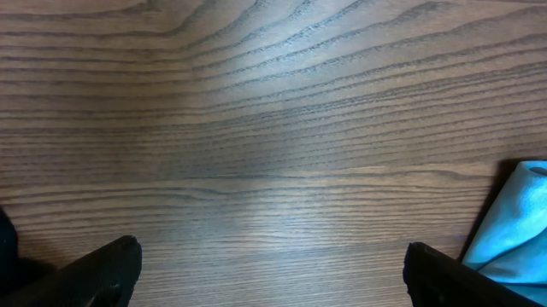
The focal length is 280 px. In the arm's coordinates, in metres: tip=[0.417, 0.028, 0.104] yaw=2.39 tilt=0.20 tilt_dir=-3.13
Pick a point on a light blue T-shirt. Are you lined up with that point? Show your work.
Light blue T-shirt: pixel (513, 226)
Spot straight below the gripper: (250, 153)
Gap right in the picture ≈ 0.224 m
Gap up in the picture ≈ -0.070 m
Picture right, in the arm's axes = (cos(yaw), sin(yaw)) = (cos(2.39), sin(2.39)) = (-0.731, 0.683)
Picture up, in the arm's axes = (-sin(yaw), cos(yaw)) = (-0.683, -0.731)
Move = gap right × picture right + gap up × picture up = 0.224 × (-0.731, 0.683) + (-0.070) × (-0.683, -0.731) = (-0.116, 0.204) m
Goal = tip + move = (0.417, 0.028) + (-0.116, 0.204) = (0.301, 0.232) m
Length of the move = √((-0.116)² + 0.204²) = 0.235 m
Lined up (within 0.02 m)? 0.235 ≥ 0.02, so no
